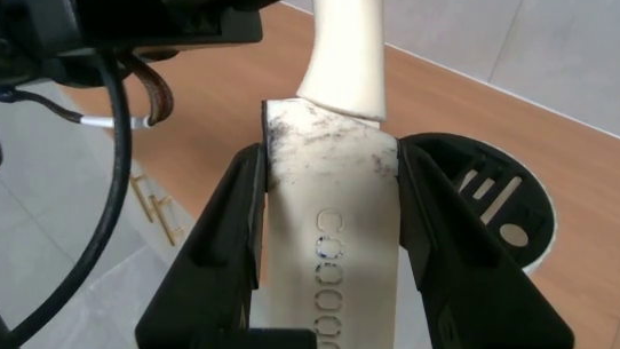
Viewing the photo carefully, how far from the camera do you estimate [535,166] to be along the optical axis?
572 mm

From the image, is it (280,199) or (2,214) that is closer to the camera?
(280,199)

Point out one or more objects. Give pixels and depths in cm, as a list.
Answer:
- handle [347,42]: 12.7 cm
- blade [332,243]: 12.2 cm

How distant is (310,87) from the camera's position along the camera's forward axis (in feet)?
0.428

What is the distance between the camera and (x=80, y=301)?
1268mm

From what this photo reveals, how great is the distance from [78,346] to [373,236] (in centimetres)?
141.0

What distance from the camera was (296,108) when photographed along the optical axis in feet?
0.428

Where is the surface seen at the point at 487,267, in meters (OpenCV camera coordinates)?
(0.039, 0.020, 0.084)

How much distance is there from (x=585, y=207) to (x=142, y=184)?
0.696 meters

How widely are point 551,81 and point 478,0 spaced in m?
0.194

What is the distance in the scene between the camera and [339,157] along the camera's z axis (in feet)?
0.411

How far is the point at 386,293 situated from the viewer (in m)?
0.123

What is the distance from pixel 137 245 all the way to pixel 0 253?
1.380 feet

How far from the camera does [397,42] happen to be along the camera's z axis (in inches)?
32.76

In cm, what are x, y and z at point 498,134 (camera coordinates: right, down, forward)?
(31.2, -6.7, 62.8)

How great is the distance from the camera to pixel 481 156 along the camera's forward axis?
31.6 cm

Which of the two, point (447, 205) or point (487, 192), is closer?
point (447, 205)

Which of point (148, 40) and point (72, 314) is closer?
point (148, 40)
